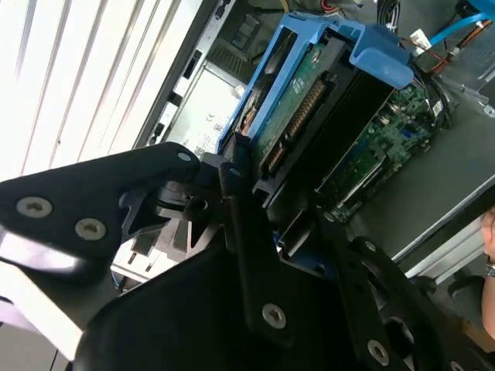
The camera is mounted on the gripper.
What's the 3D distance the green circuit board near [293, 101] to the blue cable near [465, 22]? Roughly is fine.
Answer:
About 0.33 m, straight-line.
